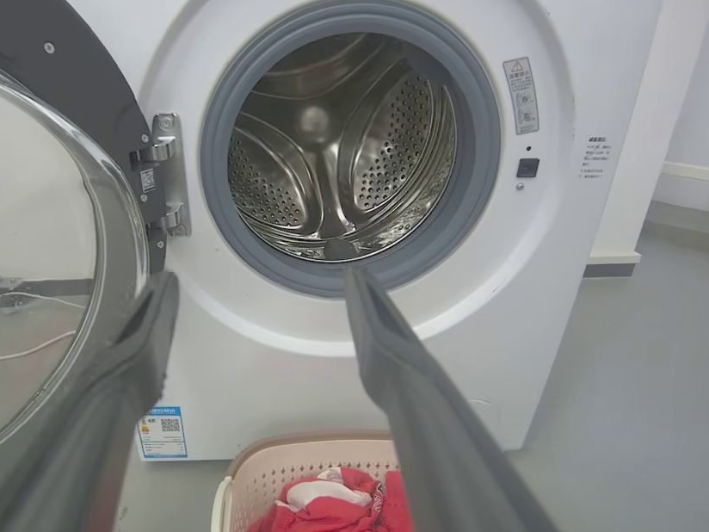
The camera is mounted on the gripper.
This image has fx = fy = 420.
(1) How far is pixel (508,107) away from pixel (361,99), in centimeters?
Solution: ~38.0 centimeters
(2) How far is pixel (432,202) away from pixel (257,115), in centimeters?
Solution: ~41.1 centimeters
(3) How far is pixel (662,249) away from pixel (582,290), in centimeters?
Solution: ~50.2 centimeters
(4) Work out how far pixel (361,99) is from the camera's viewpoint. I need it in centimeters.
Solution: ~80.0 centimeters
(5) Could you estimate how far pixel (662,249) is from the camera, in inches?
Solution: ~60.3 inches
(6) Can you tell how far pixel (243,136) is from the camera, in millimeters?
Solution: ~782 millimeters
